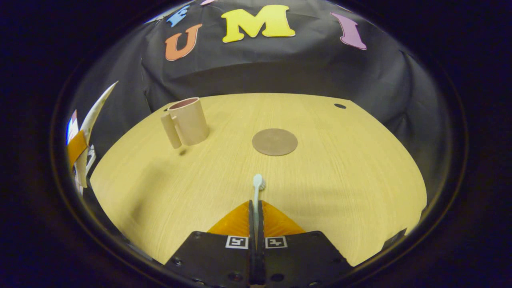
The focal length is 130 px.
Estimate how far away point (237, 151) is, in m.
0.252
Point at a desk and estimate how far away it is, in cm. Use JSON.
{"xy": [340, 168], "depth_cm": 19.5}
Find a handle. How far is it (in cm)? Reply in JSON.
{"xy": [171, 131], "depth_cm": 19.7}
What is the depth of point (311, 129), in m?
0.308
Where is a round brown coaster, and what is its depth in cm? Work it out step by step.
Pixel: (275, 141)
Endpoints: (252, 142), (297, 142)
Span in the image = 297 - 252 = 45 px
Physical span ~ 9.8 cm
Distance from the camera = focal length * physical span / span in the image = 130 * 9.8 / 45 = 28.3 cm
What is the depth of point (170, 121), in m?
0.190
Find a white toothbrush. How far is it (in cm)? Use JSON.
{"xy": [257, 188], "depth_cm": 16.5}
